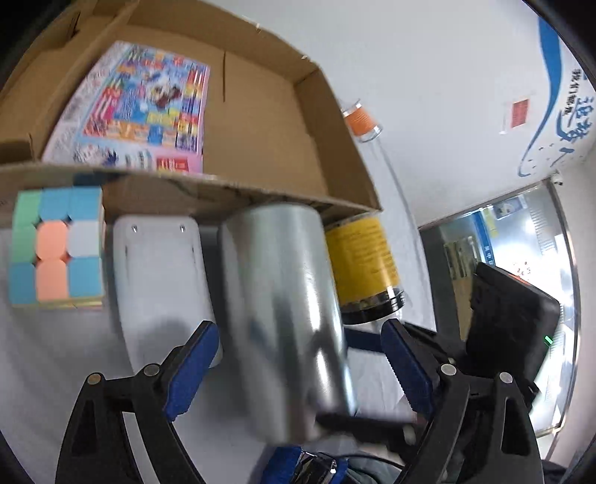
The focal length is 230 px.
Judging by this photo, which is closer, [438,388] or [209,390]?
[438,388]

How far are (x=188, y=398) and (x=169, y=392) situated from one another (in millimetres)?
15

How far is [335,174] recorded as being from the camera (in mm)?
275

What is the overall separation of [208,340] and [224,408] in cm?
8.6

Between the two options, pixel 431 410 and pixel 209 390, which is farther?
pixel 209 390

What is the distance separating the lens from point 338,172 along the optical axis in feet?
0.891

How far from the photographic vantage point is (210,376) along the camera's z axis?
0.138 metres

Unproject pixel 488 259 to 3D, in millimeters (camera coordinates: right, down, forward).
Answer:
(2035, 76, 1814)

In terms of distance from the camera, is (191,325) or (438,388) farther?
(191,325)

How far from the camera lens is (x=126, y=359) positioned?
0.340ft

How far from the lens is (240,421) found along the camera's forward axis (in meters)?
0.137

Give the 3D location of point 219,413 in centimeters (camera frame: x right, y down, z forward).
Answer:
(-5.7, 11.8, 13.0)

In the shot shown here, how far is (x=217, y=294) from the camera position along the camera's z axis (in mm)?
167

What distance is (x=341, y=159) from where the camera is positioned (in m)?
0.270

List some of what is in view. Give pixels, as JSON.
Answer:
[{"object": "booklet", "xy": [145, 108]}, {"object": "jar", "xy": [360, 257]}, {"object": "cardboard box", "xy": [261, 123]}, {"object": "puzzle cube", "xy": [56, 248]}, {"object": "metal can", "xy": [287, 317]}, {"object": "bench", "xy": [56, 354]}]

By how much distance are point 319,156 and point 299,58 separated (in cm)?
18.4

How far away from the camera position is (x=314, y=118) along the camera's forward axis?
29.8 centimetres
